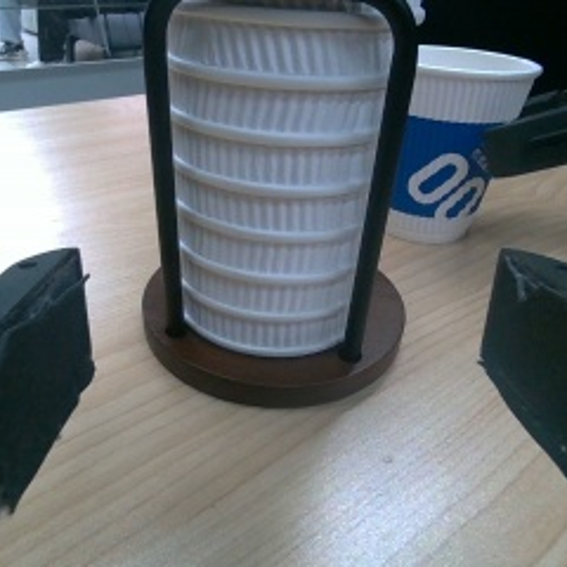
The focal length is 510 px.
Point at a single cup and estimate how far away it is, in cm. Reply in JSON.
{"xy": [452, 142], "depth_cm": 24.9}
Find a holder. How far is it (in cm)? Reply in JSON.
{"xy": [275, 379], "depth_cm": 17.4}
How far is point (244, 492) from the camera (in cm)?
14.9
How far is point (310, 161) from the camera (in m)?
0.145
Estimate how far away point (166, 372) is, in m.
0.190
